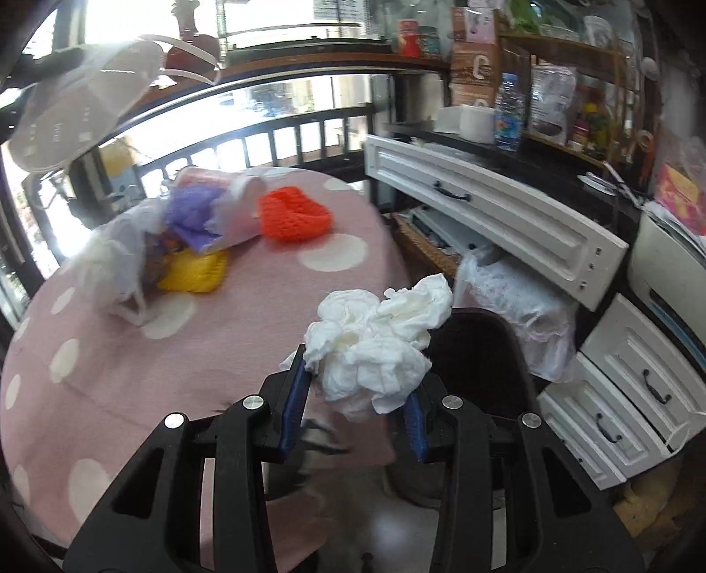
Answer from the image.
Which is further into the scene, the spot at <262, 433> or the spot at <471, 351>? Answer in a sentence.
Of the spot at <262, 433> and the spot at <471, 351>, the one farther from the camera is the spot at <471, 351>.
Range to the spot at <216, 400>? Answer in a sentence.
Looking through the camera, the spot at <216, 400> is about 15.8 centimeters away.
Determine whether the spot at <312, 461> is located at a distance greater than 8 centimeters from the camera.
Yes.
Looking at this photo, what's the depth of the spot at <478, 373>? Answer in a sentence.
The spot at <478, 373> lies at roughly 45.9 centimeters from the camera.
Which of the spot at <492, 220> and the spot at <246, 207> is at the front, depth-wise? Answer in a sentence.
Of the spot at <492, 220> and the spot at <246, 207>, the shallower in depth is the spot at <246, 207>.
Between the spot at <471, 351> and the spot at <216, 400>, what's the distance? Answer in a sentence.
The spot at <471, 351> and the spot at <216, 400> sit about 42.8 centimeters from each other.
